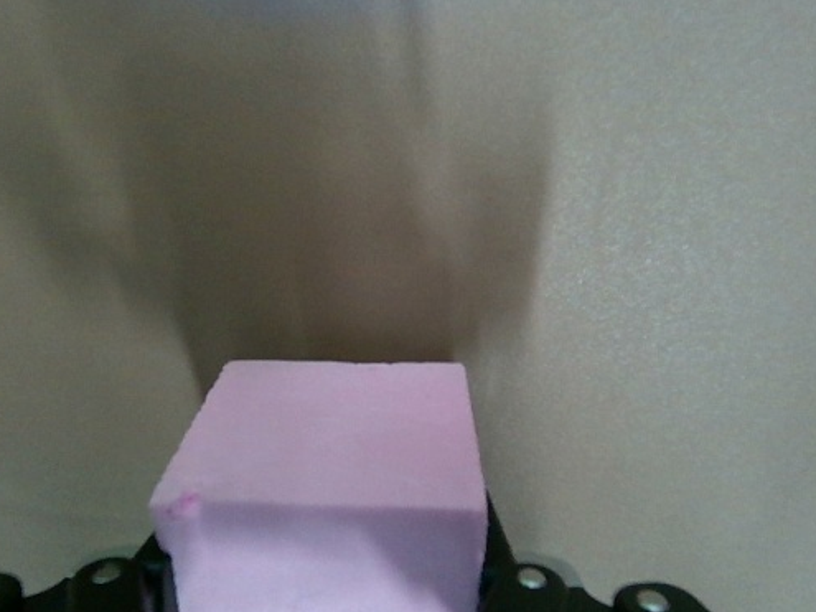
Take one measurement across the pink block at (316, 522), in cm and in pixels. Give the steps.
True size ≈ 6.1 cm
Edge pixels: (155, 522), (485, 522)
Apparent size = 485 − 155 = 330 px
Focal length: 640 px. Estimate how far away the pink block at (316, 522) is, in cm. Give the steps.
Distance from the camera = focal length × true size ÷ apparent size = 640 × 6.1 ÷ 330 = 11.8 cm
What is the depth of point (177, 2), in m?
0.148
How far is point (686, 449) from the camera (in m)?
0.178
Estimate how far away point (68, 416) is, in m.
0.201
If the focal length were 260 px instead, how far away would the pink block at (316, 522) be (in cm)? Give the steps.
Distance from the camera = focal length × true size ÷ apparent size = 260 × 6.1 ÷ 330 = 4.8 cm
